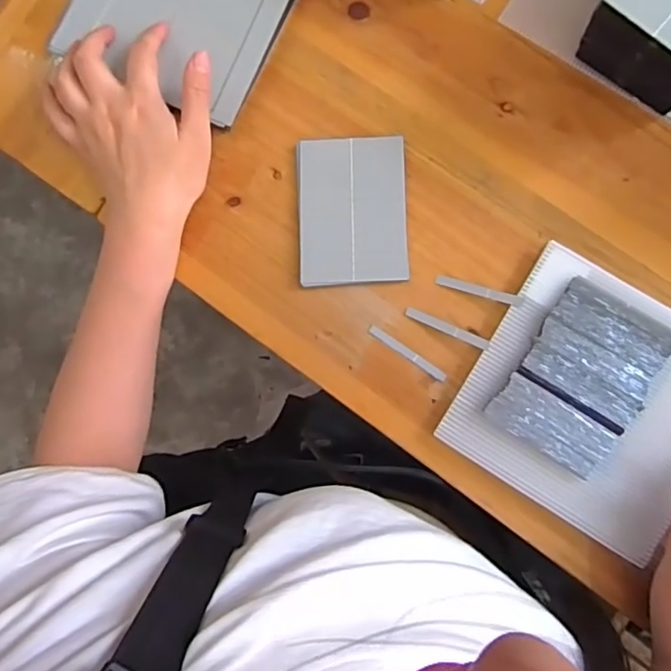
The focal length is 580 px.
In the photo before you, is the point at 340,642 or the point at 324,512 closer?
the point at 340,642

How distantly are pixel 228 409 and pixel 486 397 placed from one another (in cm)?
88.4

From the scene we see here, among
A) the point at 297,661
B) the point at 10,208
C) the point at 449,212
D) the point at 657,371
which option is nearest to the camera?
the point at 297,661

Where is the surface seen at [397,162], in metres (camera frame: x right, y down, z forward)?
(0.046, -0.129, 0.417)

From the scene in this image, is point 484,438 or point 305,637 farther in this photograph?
point 484,438

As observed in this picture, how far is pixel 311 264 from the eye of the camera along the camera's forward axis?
16.58 inches

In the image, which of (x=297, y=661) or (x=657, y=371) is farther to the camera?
(x=657, y=371)

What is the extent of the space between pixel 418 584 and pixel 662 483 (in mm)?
190

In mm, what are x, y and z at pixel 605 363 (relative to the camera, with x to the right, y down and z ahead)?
(181, 18, 380)

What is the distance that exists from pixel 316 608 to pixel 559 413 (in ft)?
0.687

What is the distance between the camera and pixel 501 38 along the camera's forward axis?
41.6cm

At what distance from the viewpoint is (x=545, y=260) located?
1.303 ft

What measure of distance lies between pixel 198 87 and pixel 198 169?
2.22 inches

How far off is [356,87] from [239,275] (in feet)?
0.556

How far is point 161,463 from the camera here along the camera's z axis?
1.702 ft

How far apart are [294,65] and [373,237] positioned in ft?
0.502

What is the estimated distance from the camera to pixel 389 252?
41.8 centimetres

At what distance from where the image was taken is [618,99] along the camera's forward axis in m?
0.402

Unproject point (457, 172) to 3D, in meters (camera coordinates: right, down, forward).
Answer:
(0.092, -0.122, 0.419)

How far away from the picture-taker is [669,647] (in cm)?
35.3

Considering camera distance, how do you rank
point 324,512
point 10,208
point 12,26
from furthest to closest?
point 10,208 → point 12,26 → point 324,512

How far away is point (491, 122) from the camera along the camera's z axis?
1.356 ft

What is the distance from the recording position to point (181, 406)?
49.20 inches
